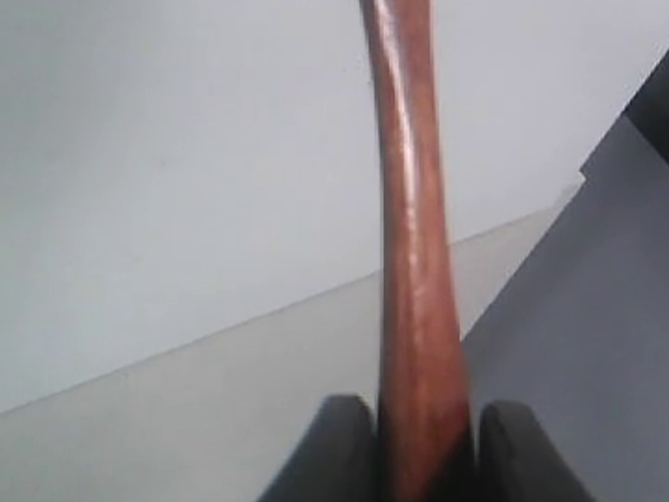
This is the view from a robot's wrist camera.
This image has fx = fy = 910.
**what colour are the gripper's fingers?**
they're a dark grey, nearly black.

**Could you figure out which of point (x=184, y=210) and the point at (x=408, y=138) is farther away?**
Point (x=184, y=210)

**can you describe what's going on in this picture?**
a long, smooth, shiny wooden-looking object is held upright between two dark, blurry gripper fingers at the bottom of the view. behind it are plain pale surfaces, with a darker grey area off to the right.

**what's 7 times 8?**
it's 56

